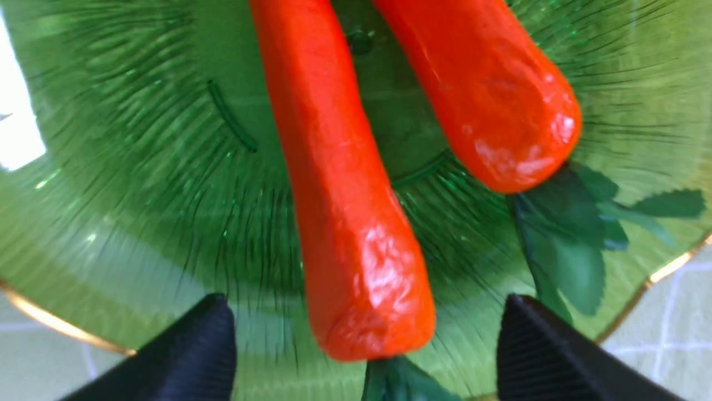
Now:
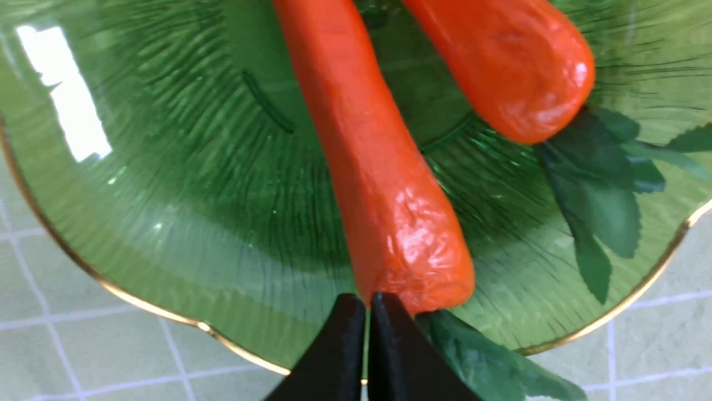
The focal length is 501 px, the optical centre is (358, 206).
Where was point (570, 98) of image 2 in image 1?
[554, 153]
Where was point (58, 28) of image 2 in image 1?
out of view
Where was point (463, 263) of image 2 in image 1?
[427, 308]
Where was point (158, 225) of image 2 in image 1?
[91, 237]
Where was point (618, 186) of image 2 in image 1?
[587, 243]
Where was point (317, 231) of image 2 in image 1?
[270, 258]
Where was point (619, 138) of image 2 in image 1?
[596, 197]
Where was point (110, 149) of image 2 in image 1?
[44, 149]
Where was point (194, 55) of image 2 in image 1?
[154, 57]
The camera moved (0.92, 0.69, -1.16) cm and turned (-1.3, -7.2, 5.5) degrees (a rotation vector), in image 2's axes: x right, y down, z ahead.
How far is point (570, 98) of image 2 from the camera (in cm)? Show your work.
In image 1: (554, 153)
Lens distortion: small
Corrected for the turn = (554, 153) rotated by (1.3, 7.2, -5.5) degrees = (624, 115)
Shift in x = 624 - 570 = 54 px
Pixels from centre = 624 - 358 = 266 px
Depth = (focal length · move right - pixels from centre · move ahead) / shift = (501 · 0.92 - 266 · (-1.16)) / 54 = (460.92 - (-308.56)) / 54 = 769.48 / 54 = 14.2 cm
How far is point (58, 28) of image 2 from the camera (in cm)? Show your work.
In image 1: out of view, so can't triangulate
Estimated depth ≈ 16.0 cm
